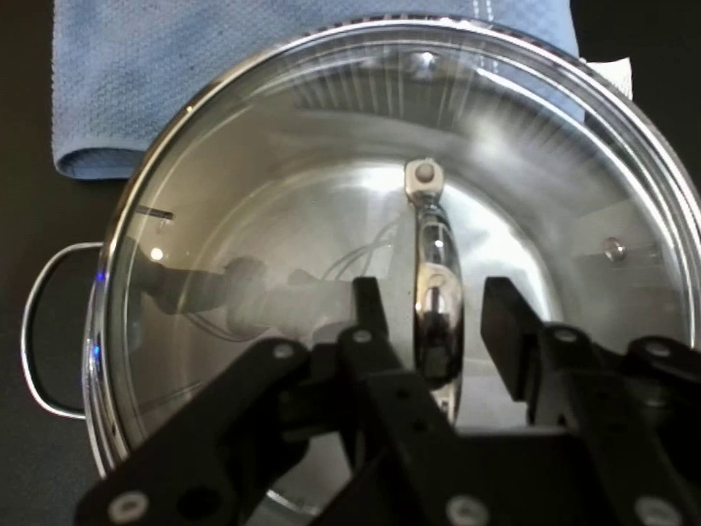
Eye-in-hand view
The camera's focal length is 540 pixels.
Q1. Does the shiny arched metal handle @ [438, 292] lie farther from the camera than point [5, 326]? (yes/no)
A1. no

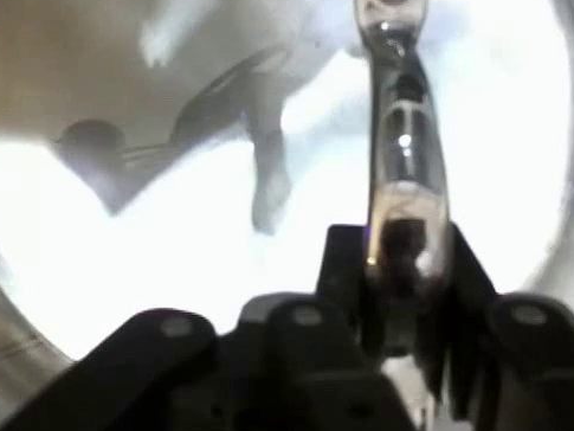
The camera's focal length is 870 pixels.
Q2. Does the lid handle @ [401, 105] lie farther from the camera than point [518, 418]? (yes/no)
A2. yes

